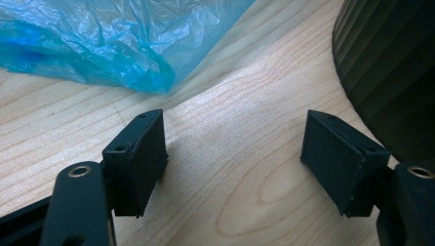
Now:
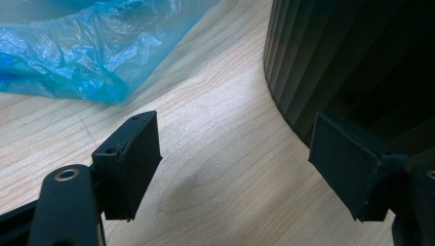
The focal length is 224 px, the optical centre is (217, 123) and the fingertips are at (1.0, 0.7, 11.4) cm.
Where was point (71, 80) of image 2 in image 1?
[112, 63]
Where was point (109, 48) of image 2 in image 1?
[156, 25]
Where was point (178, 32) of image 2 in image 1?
[237, 8]
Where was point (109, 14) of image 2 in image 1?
out of view
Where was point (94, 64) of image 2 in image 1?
[140, 43]
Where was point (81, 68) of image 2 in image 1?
[123, 48]
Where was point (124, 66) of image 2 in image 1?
[174, 47]
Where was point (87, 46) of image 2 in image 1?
[130, 21]
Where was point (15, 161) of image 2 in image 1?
[43, 158]
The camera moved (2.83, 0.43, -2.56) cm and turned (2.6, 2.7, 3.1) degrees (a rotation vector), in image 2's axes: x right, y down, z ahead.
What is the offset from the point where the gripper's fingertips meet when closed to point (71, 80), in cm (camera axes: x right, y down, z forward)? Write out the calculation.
Same point in image 1: (112, 63)
Lens distortion: small, but the parallax is too slight for a reliable depth
Depth by eye ≈ 12.0 cm
Right of the camera = (x − centre x) × depth / focal length = (71 − 217) × 12.0 / 224 = -7.8 cm
Down from the camera = (y − centre y) × depth / focal length = (80 − 123) × 12.0 / 224 = -2.3 cm
Offset = (right, down, depth) − fingertips = (-7.8, -2.3, 12.0) − (1.0, 0.7, 11.4) = (-8.8, -3.0, 0.6) cm
Between the fingers? no
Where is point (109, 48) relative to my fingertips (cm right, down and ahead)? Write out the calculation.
Same point in image 1: (156, 25)
Lens distortion: small
Corrected for the turn = (156, 25) rotated by (-2.6, -2.7, -3.1) degrees = (141, 39)
Parallax in x = 141 − 109 = 32 px
Pixels from centre = 141 − 217 = -76 px
Depth = (focal length × move right − pixels from centre × move ahead) / parallax = (224 × 2.83 − (-76) × (-2.56)) / 32 = (633.92 − 194.56) / 32 = 439.36 / 32 = 13.7 cm
Right of the camera = (x − centre x) × depth / focal length = (109 − 217) × 13.7 / 224 = -6.6 cm
Down from the camera = (y − centre y) × depth / focal length = (48 − 123) × 13.7 / 224 = -4.6 cm
Offset = (right, down, depth) − fingertips = (-6.6, -4.6, 13.7) − (1.0, 0.7, 11.4) = (-7.6, -5.3, 2.3) cm
Between the fingers? no
